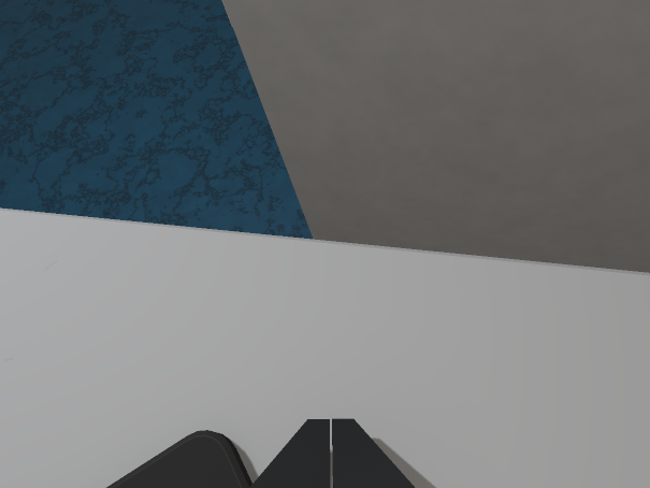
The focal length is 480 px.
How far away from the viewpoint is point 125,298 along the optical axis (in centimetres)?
17.9

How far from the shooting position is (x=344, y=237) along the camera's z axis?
99.7 centimetres

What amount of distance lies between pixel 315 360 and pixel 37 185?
137.4cm

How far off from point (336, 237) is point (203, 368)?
2.776 feet

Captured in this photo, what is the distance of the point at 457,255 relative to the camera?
0.550ft

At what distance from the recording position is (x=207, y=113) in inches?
51.05

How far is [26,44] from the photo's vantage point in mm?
1561

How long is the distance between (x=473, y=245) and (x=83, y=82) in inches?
48.73

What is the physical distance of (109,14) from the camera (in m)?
1.563

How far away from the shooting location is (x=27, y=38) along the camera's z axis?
1576 mm

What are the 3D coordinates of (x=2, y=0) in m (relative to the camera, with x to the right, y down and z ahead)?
(-1.153, -0.871, 1.698)

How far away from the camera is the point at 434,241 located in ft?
3.085

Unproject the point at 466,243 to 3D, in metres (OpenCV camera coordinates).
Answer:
(0.274, 0.000, 0.924)

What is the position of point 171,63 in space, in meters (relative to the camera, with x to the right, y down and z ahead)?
(-0.454, -0.532, 1.409)

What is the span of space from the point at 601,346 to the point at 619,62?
47.7cm

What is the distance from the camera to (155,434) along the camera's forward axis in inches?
6.08
